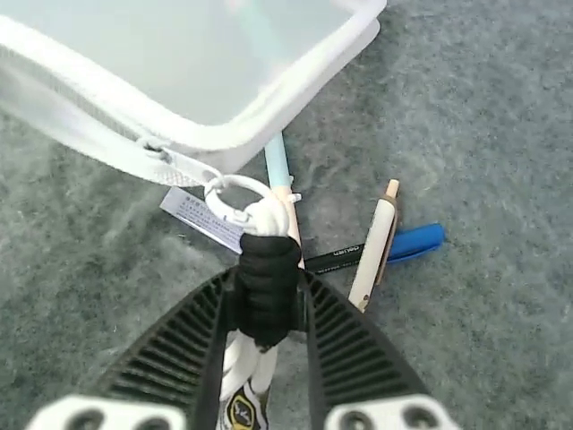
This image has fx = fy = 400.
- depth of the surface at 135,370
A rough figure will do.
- About 0.09 m.
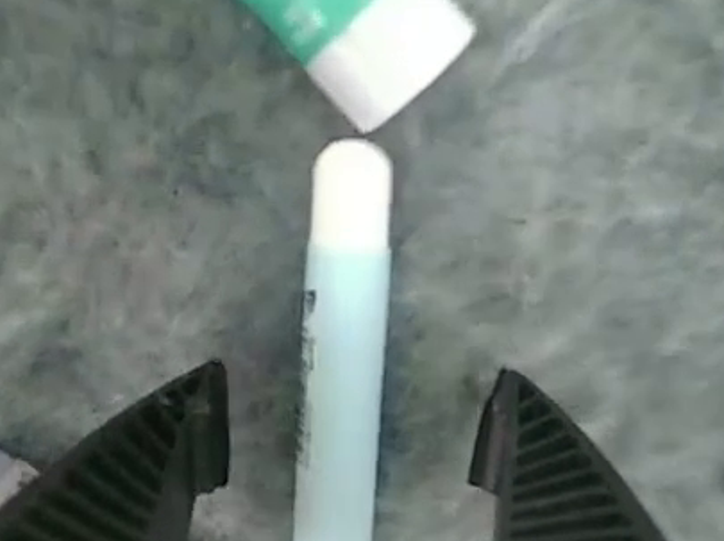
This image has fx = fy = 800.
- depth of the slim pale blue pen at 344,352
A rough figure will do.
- About 0.12 m.
